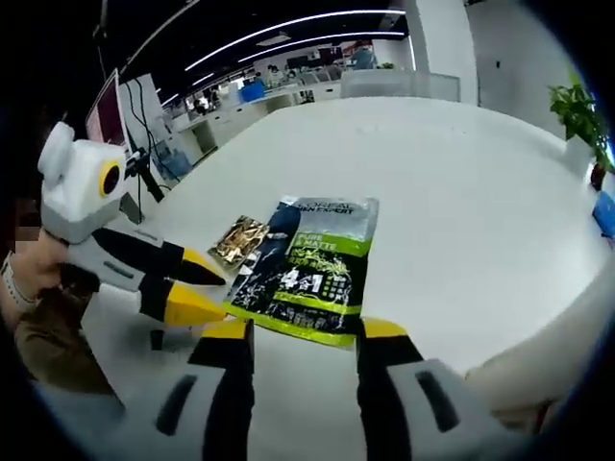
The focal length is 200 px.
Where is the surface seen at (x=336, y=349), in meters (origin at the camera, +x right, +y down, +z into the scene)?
(0.021, 0.079, 0.117)

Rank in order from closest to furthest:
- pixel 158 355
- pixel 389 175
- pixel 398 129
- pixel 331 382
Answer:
pixel 331 382, pixel 158 355, pixel 389 175, pixel 398 129

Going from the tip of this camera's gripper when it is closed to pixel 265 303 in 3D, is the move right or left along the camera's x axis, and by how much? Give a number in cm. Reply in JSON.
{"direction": "left", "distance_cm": 4.4}

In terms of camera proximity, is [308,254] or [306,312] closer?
[306,312]

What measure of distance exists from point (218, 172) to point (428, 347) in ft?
1.501

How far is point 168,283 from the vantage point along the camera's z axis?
11.5 centimetres

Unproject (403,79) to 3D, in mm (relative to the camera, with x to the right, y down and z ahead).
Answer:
(502, -778, 738)

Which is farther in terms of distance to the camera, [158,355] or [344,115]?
[344,115]

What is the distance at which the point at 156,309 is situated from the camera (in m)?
0.098

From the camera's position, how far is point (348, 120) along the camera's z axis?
481 mm

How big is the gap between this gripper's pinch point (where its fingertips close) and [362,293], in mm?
35

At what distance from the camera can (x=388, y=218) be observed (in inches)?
7.57

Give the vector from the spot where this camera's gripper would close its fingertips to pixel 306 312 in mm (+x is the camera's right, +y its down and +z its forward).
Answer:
(-11, 6, 14)

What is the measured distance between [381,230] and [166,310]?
0.625 ft

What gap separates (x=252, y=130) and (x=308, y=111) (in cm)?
22.4

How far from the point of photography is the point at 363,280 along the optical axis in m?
0.150

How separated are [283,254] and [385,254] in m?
0.093

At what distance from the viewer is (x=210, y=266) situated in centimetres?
17.7

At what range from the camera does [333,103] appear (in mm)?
748

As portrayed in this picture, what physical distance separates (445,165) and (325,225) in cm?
21.6

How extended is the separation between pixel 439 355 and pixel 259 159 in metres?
0.417

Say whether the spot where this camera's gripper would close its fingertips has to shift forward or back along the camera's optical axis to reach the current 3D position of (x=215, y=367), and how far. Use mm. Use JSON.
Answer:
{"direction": "back", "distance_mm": 67}

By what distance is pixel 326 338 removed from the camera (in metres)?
0.123

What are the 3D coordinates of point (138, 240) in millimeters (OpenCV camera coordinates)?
(-147, 10, 134)

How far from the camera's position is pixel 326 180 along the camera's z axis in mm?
272

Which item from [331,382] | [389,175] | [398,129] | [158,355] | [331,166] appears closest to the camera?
[331,382]

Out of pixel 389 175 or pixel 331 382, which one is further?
pixel 389 175
